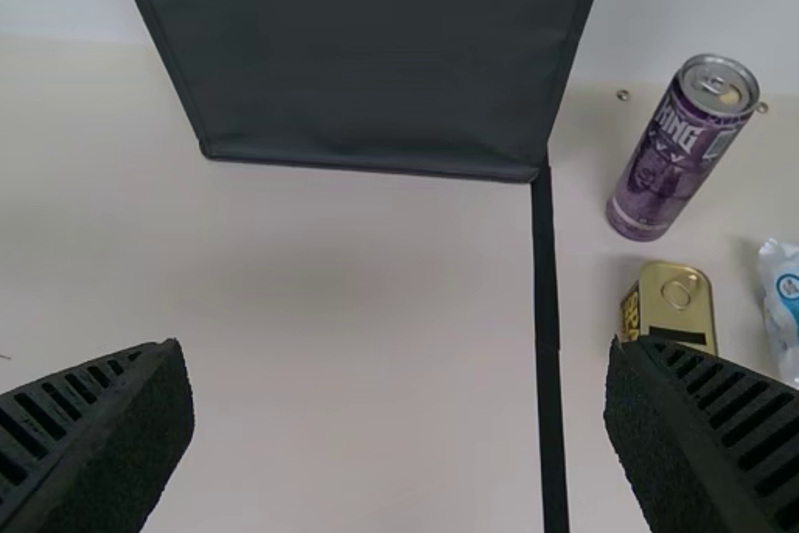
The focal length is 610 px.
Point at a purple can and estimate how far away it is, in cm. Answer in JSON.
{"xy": [712, 95], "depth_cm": 39.4}
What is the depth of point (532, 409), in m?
0.45
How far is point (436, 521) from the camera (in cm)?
41.2
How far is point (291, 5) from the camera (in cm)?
39.1
